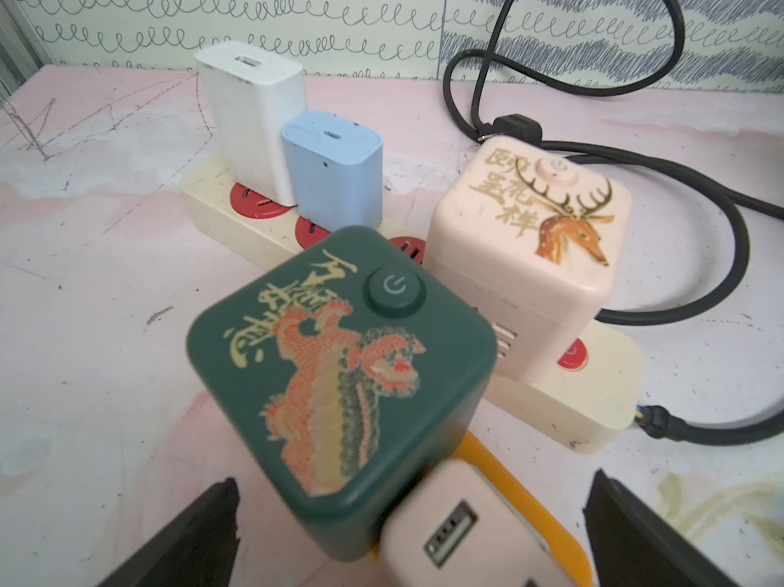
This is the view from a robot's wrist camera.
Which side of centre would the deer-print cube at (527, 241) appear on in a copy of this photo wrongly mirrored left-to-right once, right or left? left
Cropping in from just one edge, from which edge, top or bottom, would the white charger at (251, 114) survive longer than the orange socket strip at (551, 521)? bottom
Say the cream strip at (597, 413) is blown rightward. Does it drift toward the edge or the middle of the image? the edge
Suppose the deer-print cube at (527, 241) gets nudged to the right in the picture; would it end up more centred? no
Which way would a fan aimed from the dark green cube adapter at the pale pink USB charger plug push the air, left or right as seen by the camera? right
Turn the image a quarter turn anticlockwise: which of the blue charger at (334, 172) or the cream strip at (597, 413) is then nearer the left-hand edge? the blue charger
